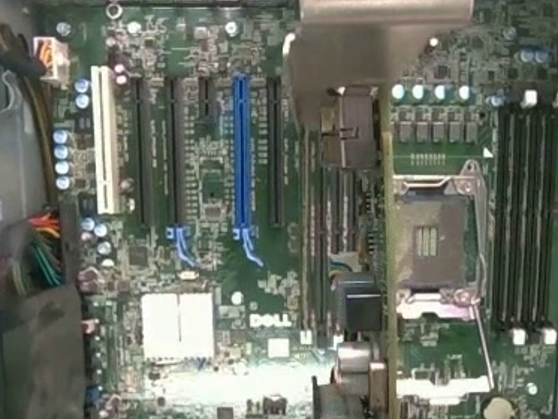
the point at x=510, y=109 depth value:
36 centimeters.
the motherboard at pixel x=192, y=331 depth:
37 centimeters.
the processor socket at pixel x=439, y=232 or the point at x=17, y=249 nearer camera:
The point at x=17, y=249.
